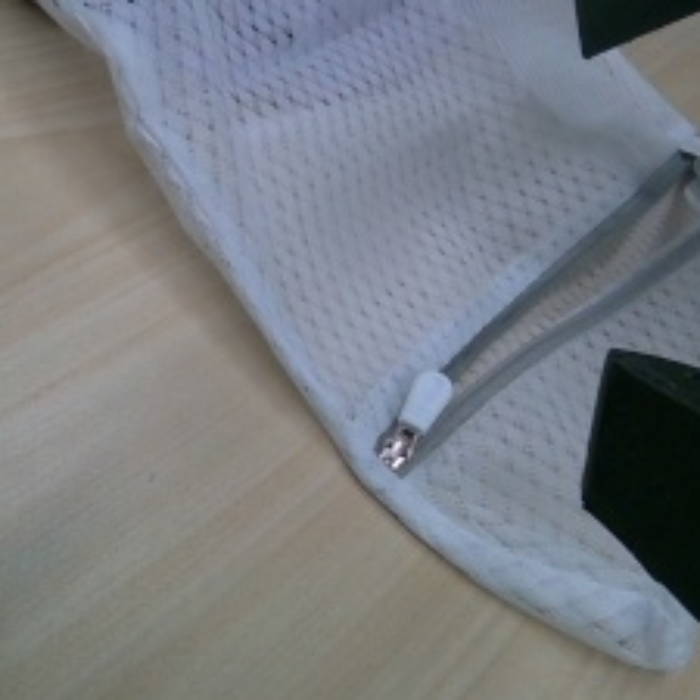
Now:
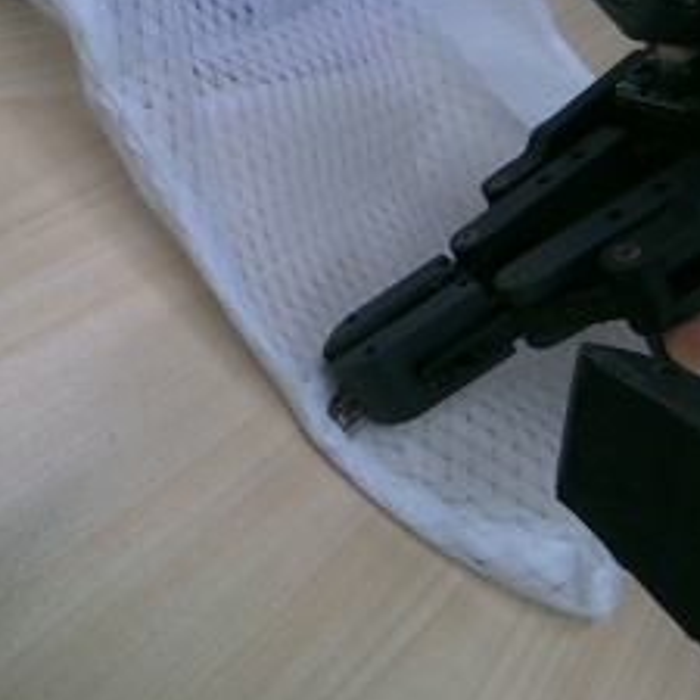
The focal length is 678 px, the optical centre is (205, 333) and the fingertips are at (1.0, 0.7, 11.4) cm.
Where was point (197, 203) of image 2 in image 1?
[240, 236]
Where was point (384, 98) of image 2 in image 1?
[430, 119]
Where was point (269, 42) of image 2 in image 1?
[311, 66]
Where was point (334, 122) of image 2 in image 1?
[379, 146]
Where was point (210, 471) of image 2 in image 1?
[252, 511]
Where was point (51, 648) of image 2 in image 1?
[92, 696]
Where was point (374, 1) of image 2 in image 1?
[419, 19]
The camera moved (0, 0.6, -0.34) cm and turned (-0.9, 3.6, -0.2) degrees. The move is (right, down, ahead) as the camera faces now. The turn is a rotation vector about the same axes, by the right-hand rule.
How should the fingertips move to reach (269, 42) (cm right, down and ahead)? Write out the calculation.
Same point in image 1: (311, 66)
Lens distortion: small
Corrected for the turn = (311, 66) rotated by (0.9, -3.6, 0.2) degrees = (269, 56)
Disparity in y = 56 − 42 = 14 px
Pixels from centre = 56 − 333 = -277 px
Depth = (focal length × move down − pixels from centre × move ahead) / disparity = (678 × 0.6 − (-277) × (-0.34)) / 14 = (406.8 − 94.18) / 14 = 312.62 / 14 = 22.3 cm
Right of the camera = (x − centre x) × depth / focal length = (269 − 205) × 22.3 / 678 = 2.1 cm
Down from the camera = (y − centre y) × depth / focal length = (42 − 333) × 22.3 / 678 = -9.6 cm
Offset = (right, down, depth) − fingertips = (2.1, -9.6, 22.3) − (1.0, 0.7, 11.4) = (1.1, -10.3, 10.9) cm
Would closing now pinch that exact spot? no
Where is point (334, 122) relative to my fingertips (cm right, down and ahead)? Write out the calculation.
Same point in image 1: (379, 146)
Lens distortion: small, but there's too little parallax to triangulate reliably
Depth by eye ≈ 23.3 cm
Right of the camera = (x − centre x) × depth / focal length = (334 − 205) × 23.3 / 678 = 4.4 cm
Down from the camera = (y − centre y) × depth / focal length = (122 − 333) × 23.3 / 678 = -7.3 cm
Offset = (right, down, depth) − fingertips = (4.4, -7.3, 23.3) − (1.0, 0.7, 11.4) = (3.4, -8.0, 11.9) cm
Would closing now pinch that exact spot? no
